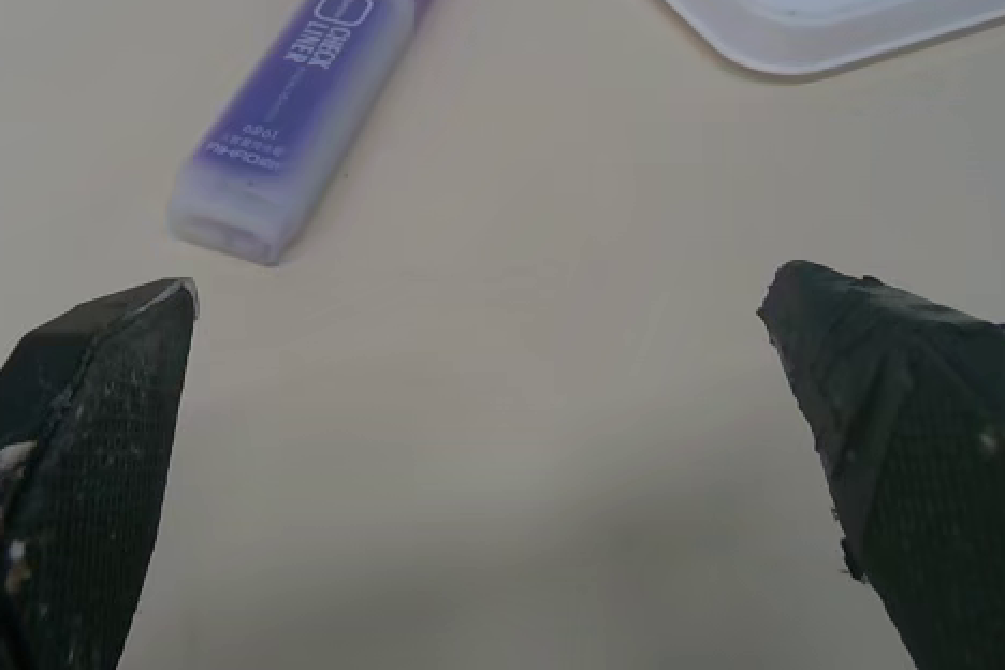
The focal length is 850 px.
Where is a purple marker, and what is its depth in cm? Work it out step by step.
Pixel: (312, 76)
Endpoints: (267, 49), (365, 114)
Size in pixels = √((365 − 267)² + (114 − 49)²) = 118 px
Physical size ≈ 2.5 cm
Distance from the camera = focal length × physical size / size in pixels = 850 × 2.5 / 118 = 18.0 cm
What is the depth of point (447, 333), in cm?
14.9
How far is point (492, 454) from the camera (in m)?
0.13
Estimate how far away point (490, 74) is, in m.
0.20
